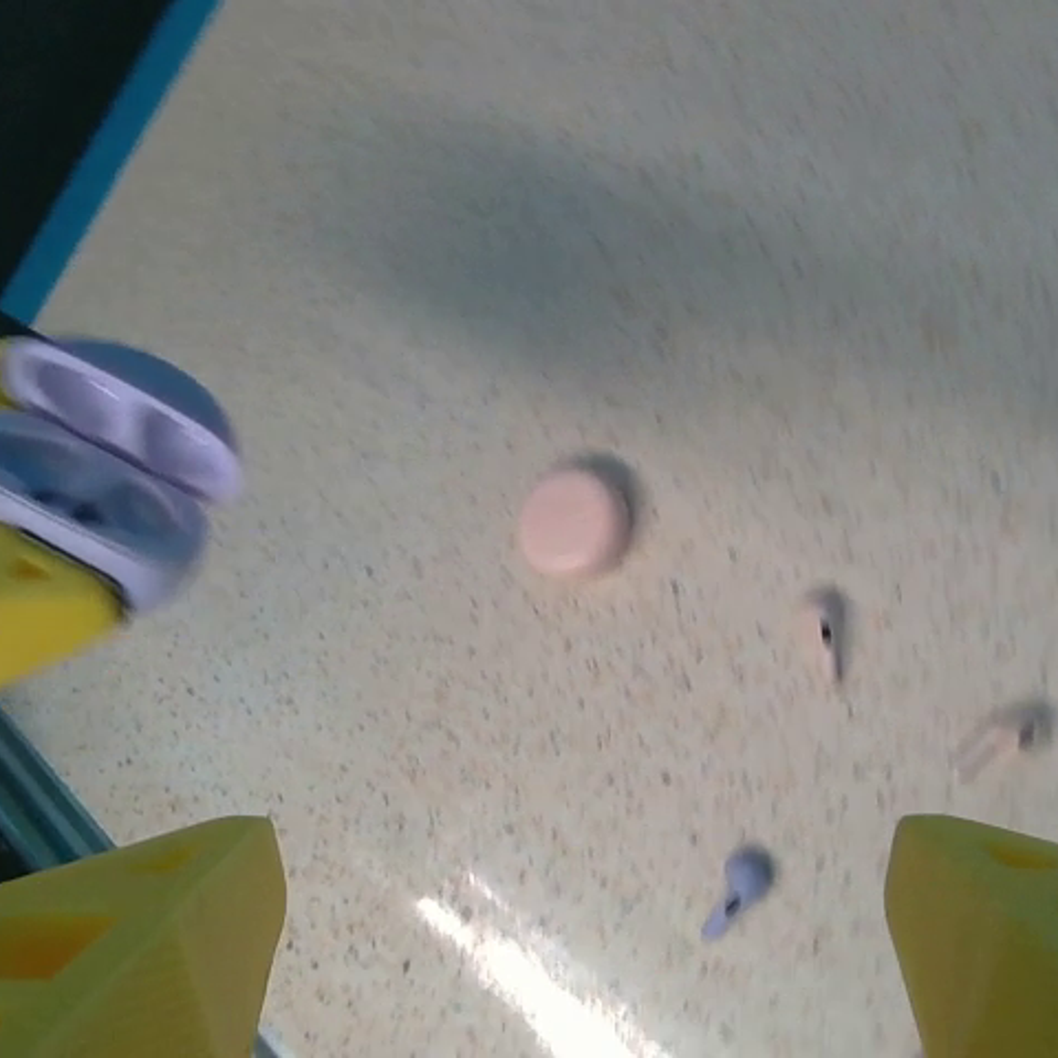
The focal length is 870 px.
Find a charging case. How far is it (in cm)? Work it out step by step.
Pixel: (40, 479)
Opposite edges: (43, 542), (101, 451)
Apparent size = sqrt((101 - 43)**2 + (542 - 451)**2) = 108 px
Physical size ~ 2.1 cm
Distance = focal length * physical size / apparent size = 870 * 2.1 / 108 = 16.9 cm
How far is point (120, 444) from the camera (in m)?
0.17
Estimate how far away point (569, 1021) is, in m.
0.32
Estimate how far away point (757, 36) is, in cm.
40.3
